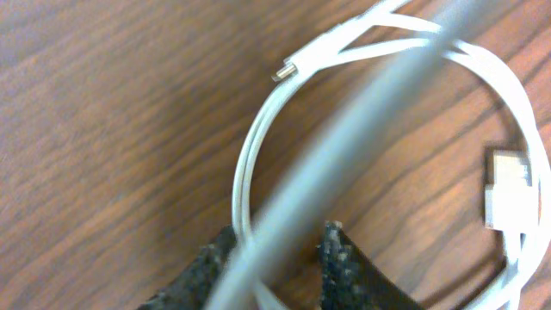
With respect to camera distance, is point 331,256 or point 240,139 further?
point 240,139

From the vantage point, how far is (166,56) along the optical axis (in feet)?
0.356

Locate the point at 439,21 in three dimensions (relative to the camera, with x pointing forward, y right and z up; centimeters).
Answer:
(10.7, 6.4, 5.1)

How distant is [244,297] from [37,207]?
83mm

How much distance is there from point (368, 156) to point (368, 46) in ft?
0.136

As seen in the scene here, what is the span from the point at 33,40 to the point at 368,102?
134mm

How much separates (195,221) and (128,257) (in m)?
0.028

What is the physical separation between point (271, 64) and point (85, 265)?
101 millimetres

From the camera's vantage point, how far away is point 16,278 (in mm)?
100

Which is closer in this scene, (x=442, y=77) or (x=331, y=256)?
(x=331, y=256)

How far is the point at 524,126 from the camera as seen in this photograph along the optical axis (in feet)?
0.329

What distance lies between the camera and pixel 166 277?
0.099 meters

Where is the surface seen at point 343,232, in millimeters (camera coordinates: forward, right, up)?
(99, 25, -28)

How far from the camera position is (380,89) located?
4.11 inches

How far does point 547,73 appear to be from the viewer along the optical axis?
10.3 centimetres

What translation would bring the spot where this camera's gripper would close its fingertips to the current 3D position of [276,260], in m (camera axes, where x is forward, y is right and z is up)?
(0.004, 0.002, -0.003)

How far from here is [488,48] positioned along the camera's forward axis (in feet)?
0.343

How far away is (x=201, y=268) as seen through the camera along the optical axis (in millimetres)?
72

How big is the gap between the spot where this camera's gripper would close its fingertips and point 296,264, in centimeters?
1.0

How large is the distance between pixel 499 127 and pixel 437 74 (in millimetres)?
30

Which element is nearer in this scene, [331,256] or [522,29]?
[331,256]

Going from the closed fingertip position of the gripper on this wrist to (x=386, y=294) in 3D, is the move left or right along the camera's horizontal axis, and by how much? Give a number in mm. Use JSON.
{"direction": "right", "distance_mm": 25}

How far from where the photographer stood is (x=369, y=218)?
3.91 inches

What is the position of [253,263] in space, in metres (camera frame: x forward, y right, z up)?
(0.098, -0.007, -0.039)
